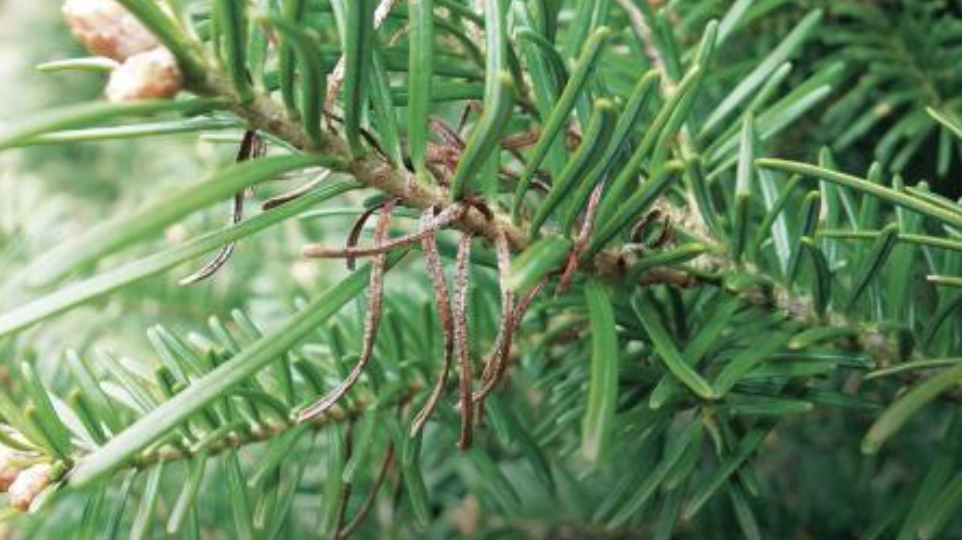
The image puts the pale bud at pixel (107, 27) at a depth of 113mm.
Along the camera's viewing axis, the curled brown needle at pixel (443, 322) is 129mm out.
